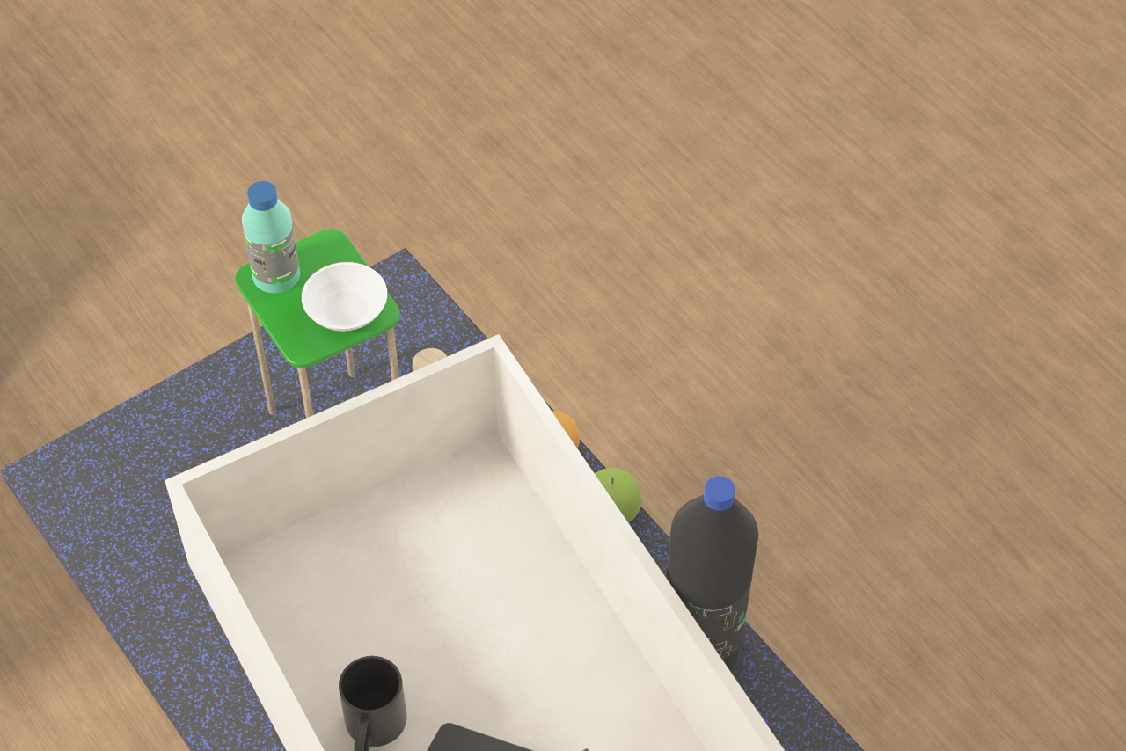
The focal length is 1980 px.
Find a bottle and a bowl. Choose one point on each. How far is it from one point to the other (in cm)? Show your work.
Bottle: at (714, 564), depth ≈ 195.1 cm
Bowl: at (344, 295), depth ≈ 212.6 cm
Gap across the image ≈ 47.1 cm
Depth gap = 212.6 - 195.1 = 17.5 cm
Total distance = sqrt(gap across the image^2 + depth gap^2) = sqrt(47.1^2 + 17.5^2) = 50.2 cm
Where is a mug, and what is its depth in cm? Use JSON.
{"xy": [372, 702], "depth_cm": 211.6}
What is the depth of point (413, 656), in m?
2.15
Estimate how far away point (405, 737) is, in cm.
209.5
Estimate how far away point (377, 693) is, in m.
2.12
